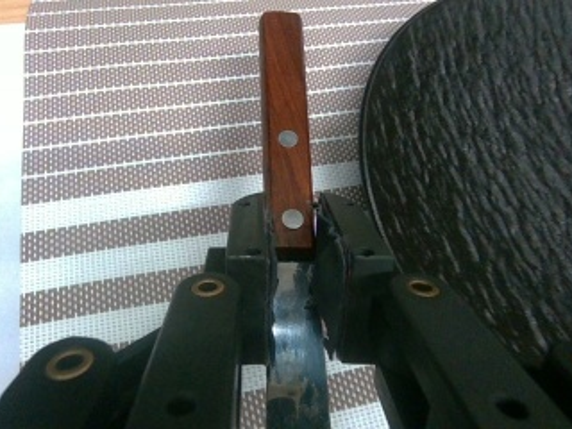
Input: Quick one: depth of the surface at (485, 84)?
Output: approx. 176 millimetres
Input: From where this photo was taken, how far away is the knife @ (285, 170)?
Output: approx. 100 millimetres
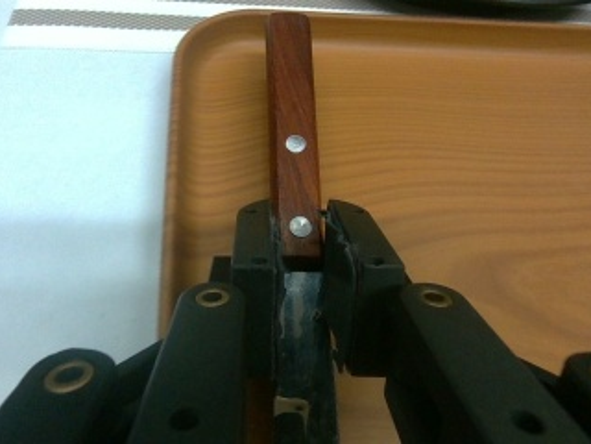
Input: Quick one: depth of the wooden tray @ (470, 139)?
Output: approx. 165 millimetres
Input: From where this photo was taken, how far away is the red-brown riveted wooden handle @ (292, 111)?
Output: approx. 112 millimetres
